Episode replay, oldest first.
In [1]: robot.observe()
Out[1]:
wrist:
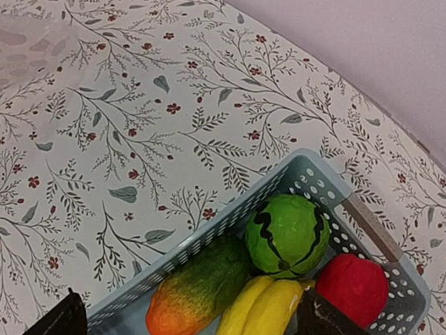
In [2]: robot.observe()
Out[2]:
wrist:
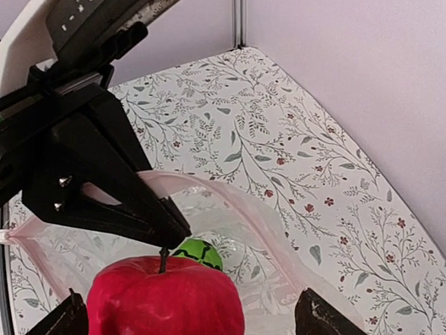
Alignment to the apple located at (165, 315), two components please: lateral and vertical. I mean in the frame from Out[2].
Left by 1.0 cm; down by 1.3 cm.
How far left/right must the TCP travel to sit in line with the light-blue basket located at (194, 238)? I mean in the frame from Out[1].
Right by 0.5 cm.
